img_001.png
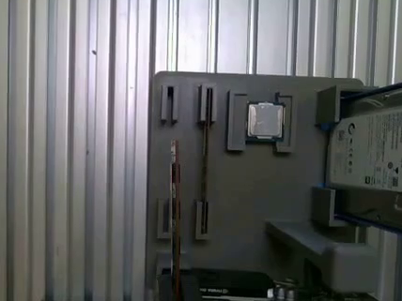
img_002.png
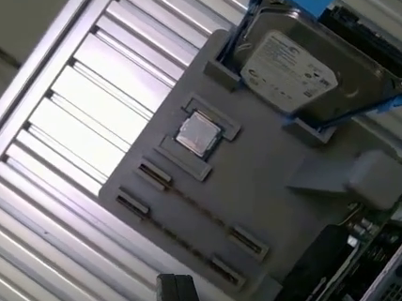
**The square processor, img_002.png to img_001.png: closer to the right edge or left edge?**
right edge

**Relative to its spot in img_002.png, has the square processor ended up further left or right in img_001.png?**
right

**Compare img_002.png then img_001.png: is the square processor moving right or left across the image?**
right

